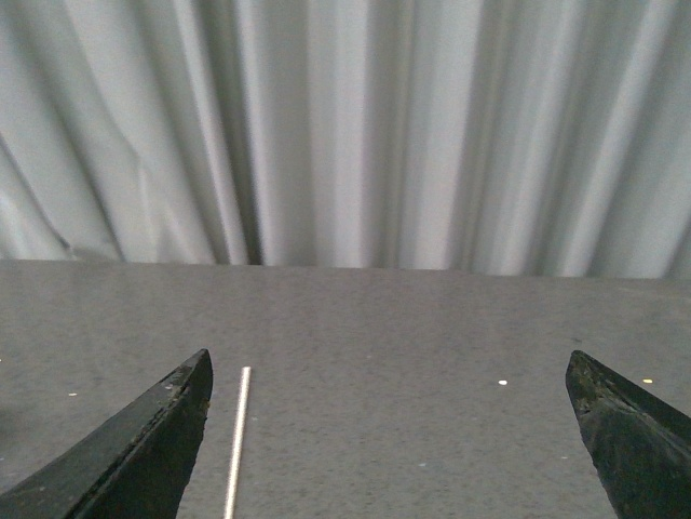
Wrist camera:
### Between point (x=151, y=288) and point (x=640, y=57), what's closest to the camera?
point (x=640, y=57)

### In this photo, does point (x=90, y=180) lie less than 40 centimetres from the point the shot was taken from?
no

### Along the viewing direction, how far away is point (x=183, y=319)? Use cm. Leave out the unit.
57.7

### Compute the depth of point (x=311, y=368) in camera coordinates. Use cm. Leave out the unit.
50.1

